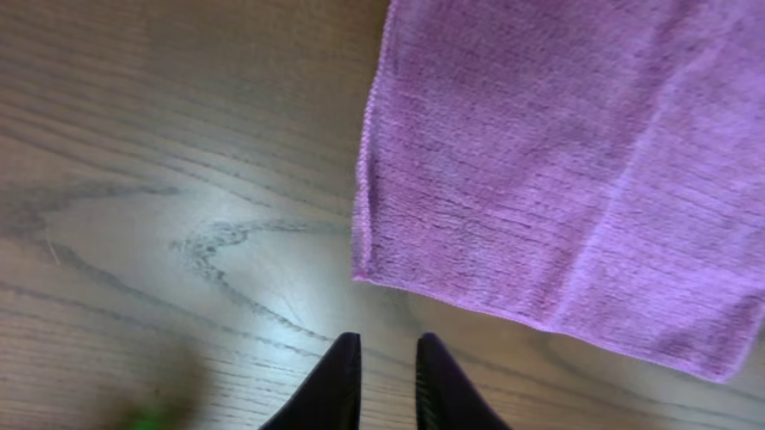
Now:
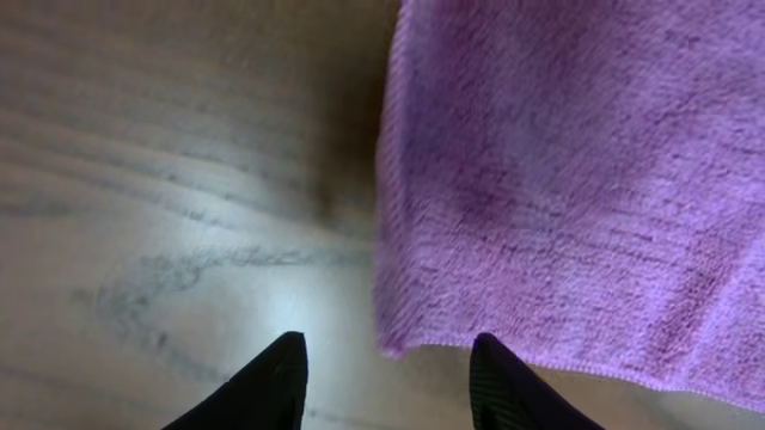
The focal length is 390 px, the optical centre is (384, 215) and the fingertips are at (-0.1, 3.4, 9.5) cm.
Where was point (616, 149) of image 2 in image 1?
[502, 169]
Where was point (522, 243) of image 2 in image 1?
[444, 223]
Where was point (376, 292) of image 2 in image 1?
[352, 245]
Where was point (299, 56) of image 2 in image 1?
[314, 110]
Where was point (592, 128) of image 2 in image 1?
[487, 156]
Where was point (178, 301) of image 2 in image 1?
[232, 251]
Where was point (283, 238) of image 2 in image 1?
[300, 214]
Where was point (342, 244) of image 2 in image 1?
[334, 219]
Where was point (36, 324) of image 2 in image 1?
[147, 260]
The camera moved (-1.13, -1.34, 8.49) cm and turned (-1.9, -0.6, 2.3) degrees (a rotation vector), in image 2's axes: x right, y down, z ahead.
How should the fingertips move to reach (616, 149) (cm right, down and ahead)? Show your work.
Match in image 1: (502, 169)
Lens distortion: small
With the camera's turn undone = (502, 169) rotated by (1.9, 0.6, -2.3) degrees = (505, 151)
Shift in x = 505 − 616 = -111 px
Pixels from centre = 505 − 384 = 121 px
Depth = (focal length × move right − pixels from centre × move ahead) ÷ shift = (390 × (-1.13) − 121 × 8.49) ÷ (-111) = (-440.7 − 1027.29) ÷ (-111) = -1467.99 ÷ (-111) = 13.2 cm
Right of the camera = (x − centre x) × depth ÷ focal length = (616 − 384) × 13.2 ÷ 390 = 7.9 cm
Down from the camera = (y − centre y) × depth ÷ focal length = (149 − 215) × 13.2 ÷ 390 = -2.2 cm
Offset = (right, down, depth) − fingertips = (7.9, -2.2, 13.2) − (-0.1, 3.4, 9.5) = (8.0, -5.6, 3.7) cm
Between the fingers? no
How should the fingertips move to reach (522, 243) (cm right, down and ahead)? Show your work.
Match in image 1: (444, 223)
Lens distortion: small
With the camera's turn undone = (444, 223) rotated by (1.9, 0.6, -2.3) degrees = (448, 208)
Shift in x = 448 − 522 = -74 px
Pixels from centre = 448 − 384 = 64 px
Depth = (focal length × move right − pixels from centre × move ahead) ÷ shift = (390 × (-1.13) − 64 × 8.49) ÷ (-74) = (-440.7 − 543.36) ÷ (-74) = -984.06 ÷ (-74) = 13.3 cm
Right of the camera = (x − centre x) × depth ÷ focal length = (522 − 384) × 13.3 ÷ 390 = 4.7 cm
Down from the camera = (y − centre y) × depth ÷ focal length = (243 − 215) × 13.3 ÷ 390 = 1.0 cm
Offset = (right, down, depth) − fingertips = (4.7, 1.0, 13.3) − (-0.1, 3.4, 9.5) = (4.8, -2.4, 3.8) cm
Between the fingers? no
